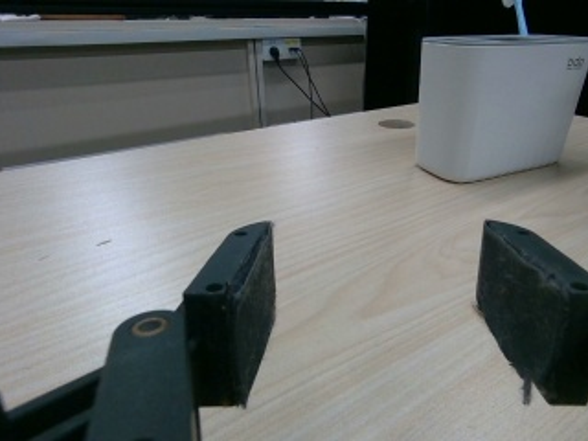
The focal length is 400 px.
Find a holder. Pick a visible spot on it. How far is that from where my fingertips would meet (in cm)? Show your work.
Where the fingertips would meet: pixel (379, 247), depth ~ 11.4 cm
Holder: pixel (497, 105), depth ~ 31.7 cm
Ahead = object depth - fingertip depth = 31.7 - 11.4 = 20.3 cm
Right of the fingertips ~ 11.1 cm
Down from the fingertips ~ -9.9 cm
Distance = sqrt(ahead**2 + right**2 + down**2) = sqrt(20.3**2 + 11.1**2 + (-9.9)**2) = 25.2 cm
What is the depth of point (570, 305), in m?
0.070
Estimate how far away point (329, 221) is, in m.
0.283
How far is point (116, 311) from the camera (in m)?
0.195
